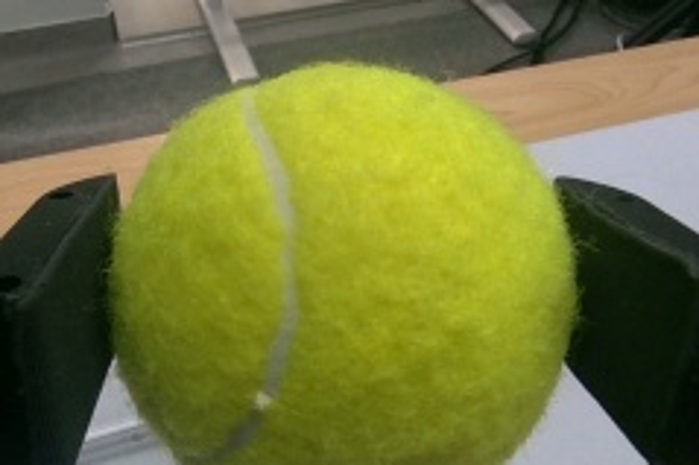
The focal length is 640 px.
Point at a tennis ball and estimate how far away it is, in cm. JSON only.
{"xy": [340, 285], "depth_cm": 7.7}
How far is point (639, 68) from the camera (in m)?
0.49
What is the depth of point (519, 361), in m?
0.08
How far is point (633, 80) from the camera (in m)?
0.48
